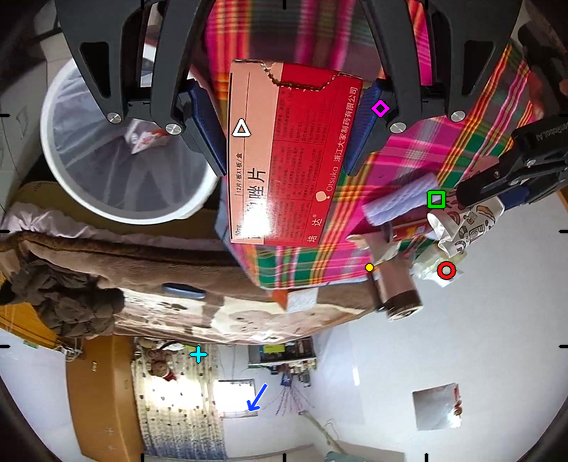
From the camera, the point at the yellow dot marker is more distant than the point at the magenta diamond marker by four hundred nine millimetres.
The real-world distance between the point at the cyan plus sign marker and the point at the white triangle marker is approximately two thousand six hundred seventy-five millimetres.
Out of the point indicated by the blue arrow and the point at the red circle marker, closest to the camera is the point at the red circle marker.
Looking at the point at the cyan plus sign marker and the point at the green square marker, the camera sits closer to the point at the green square marker.
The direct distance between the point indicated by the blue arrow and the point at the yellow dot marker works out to two thousand six hundred forty-eight millimetres.
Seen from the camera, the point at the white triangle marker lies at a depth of ninety-one millimetres.
